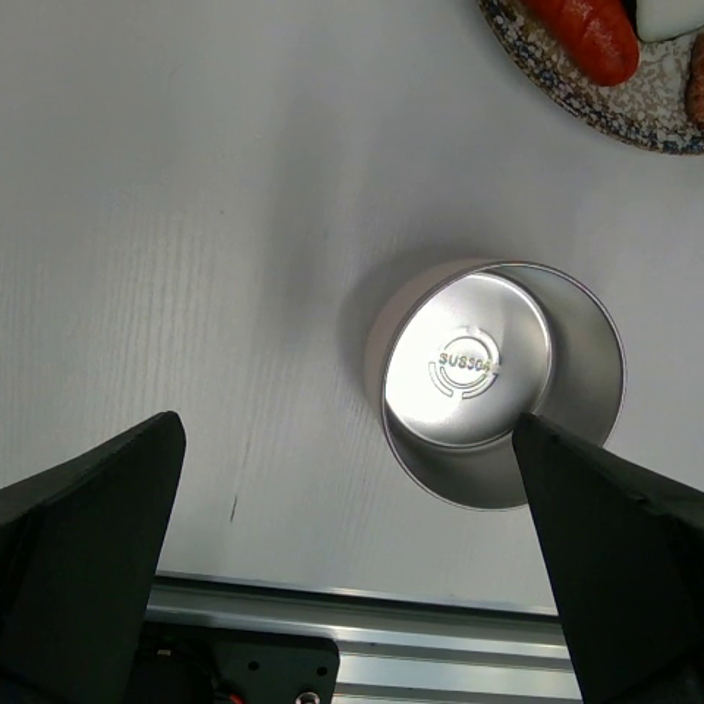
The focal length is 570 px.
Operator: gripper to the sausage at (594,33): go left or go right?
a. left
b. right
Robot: b
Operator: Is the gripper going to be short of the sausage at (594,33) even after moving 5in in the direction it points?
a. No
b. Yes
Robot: b
